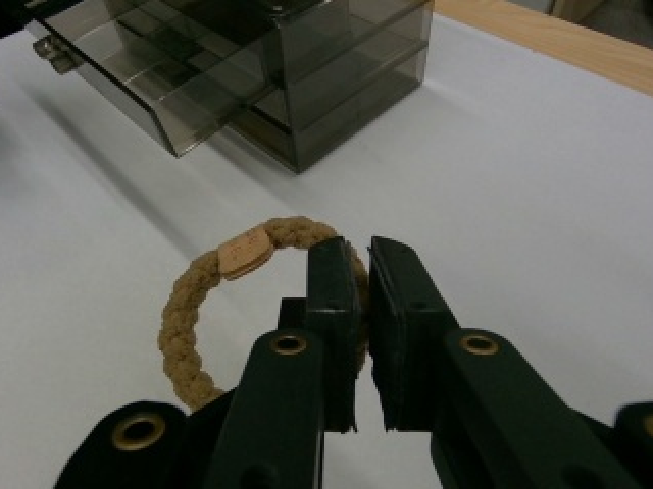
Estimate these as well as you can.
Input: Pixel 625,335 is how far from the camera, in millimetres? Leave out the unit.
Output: 222
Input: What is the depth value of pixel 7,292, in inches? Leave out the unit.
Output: 10.2
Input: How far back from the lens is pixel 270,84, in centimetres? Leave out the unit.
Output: 23.9
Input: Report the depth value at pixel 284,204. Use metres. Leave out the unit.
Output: 0.286
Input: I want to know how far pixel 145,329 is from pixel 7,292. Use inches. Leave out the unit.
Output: 3.8
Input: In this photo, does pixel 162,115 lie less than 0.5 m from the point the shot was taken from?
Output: yes
